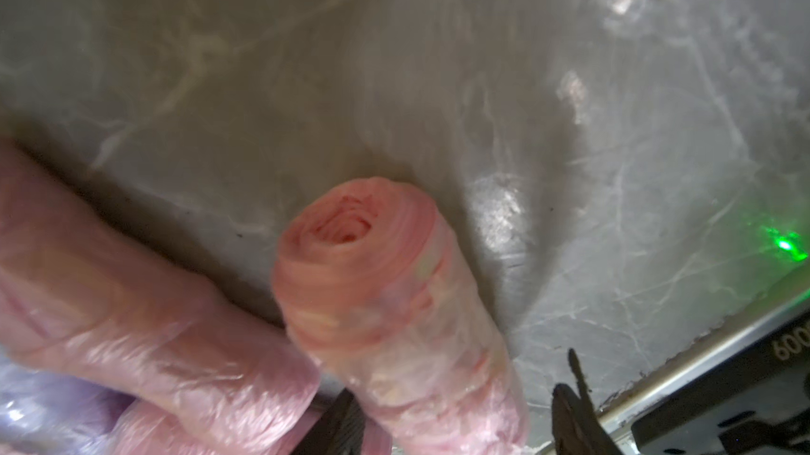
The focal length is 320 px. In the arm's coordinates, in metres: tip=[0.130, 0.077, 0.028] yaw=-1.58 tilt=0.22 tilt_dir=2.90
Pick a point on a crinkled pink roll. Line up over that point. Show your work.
Crinkled pink roll: pixel (98, 313)
Spot straight below the gripper: (452, 401)
Gap right in the image ~ -0.087 m
Gap up in the image ~ 0.033 m
Image right, in the arm's axes = (cos(yaw), sin(yaw)) = (cos(-1.58), sin(-1.58)) = (-0.009, -1.000)
Image up, in the arm's axes = (-sin(yaw), cos(yaw)) = (1.000, -0.009)
Move = gap right * image right + gap up * image up = -0.087 * (-0.009, -1.000) + 0.033 * (1.000, -0.009) = (0.034, 0.087) m
Target = tip + move = (0.130, 0.077) + (0.034, 0.087) = (0.164, 0.164) m
Length of the move = sqrt(0.034**2 + 0.087**2) = 0.093 m
Lined up to begin with (within 0.02 m)? 0.093 >= 0.02, so no
